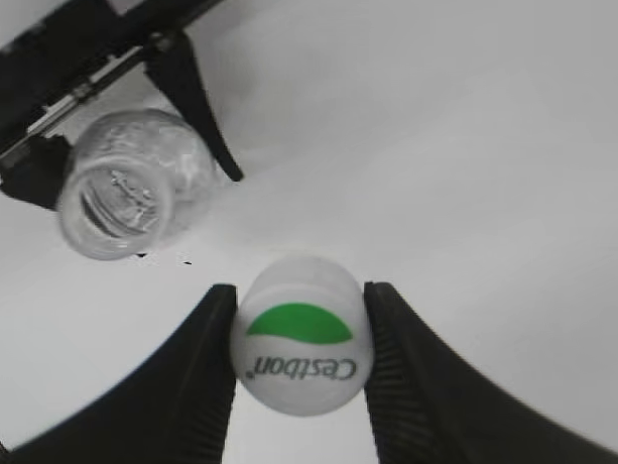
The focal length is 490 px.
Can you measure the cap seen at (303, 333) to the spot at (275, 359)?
About 0.9 centimeters apart.
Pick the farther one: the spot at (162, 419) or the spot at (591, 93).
The spot at (591, 93) is further away.
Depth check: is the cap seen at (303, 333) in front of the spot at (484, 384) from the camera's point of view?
Nope
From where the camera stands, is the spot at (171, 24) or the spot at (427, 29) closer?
The spot at (171, 24).
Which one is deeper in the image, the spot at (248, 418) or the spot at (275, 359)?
That would be the spot at (248, 418).
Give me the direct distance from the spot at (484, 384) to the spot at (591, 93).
I get 32.1 centimeters.
